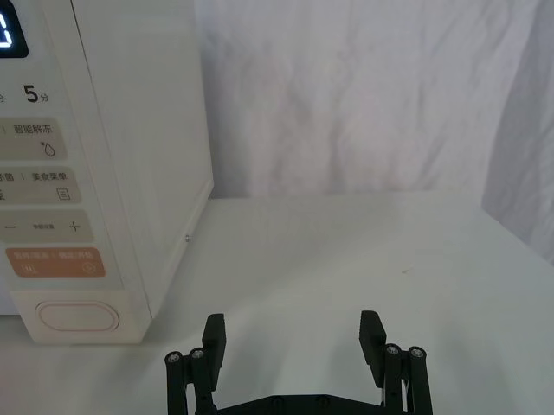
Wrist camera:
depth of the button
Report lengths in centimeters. Looking through the camera, the button is about 24.2 cm away.
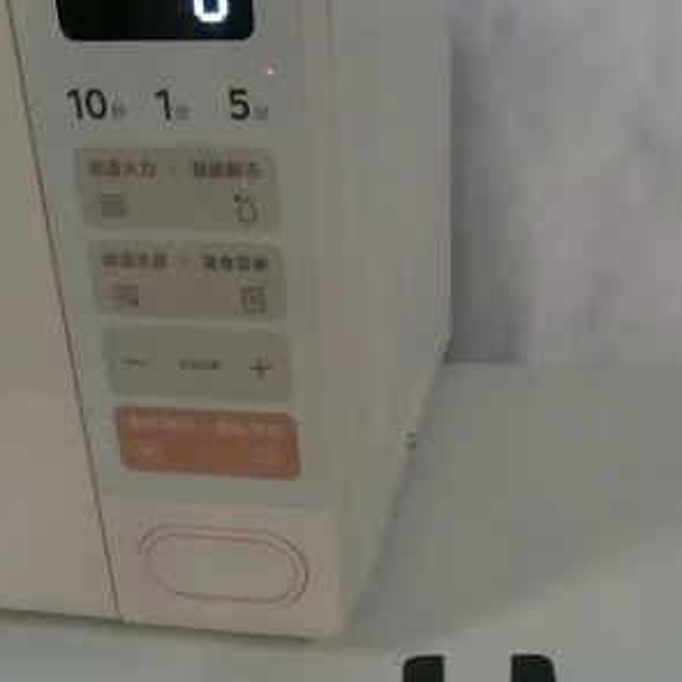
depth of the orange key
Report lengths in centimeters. Looking through the camera, the orange key is about 29.1 cm away.
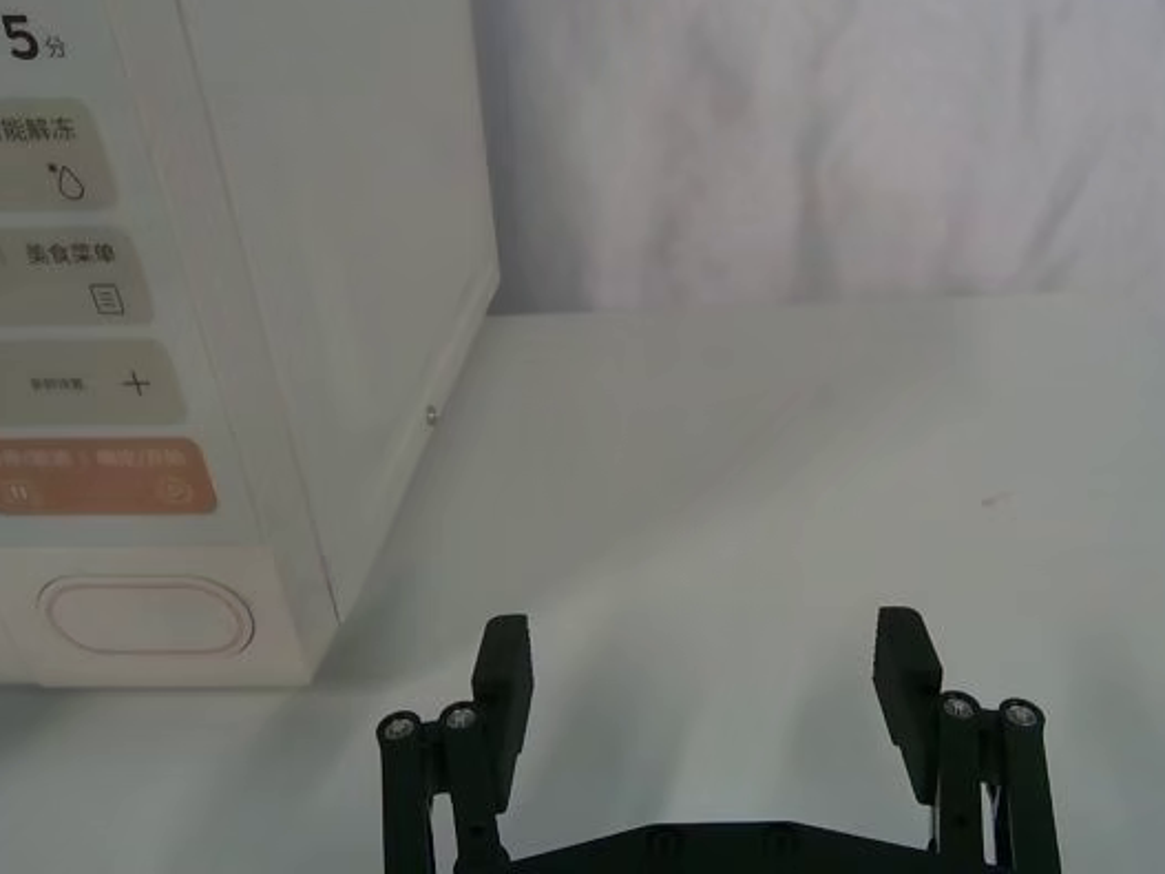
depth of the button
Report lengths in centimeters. Looking through the camera, the button is about 23.9 cm away.
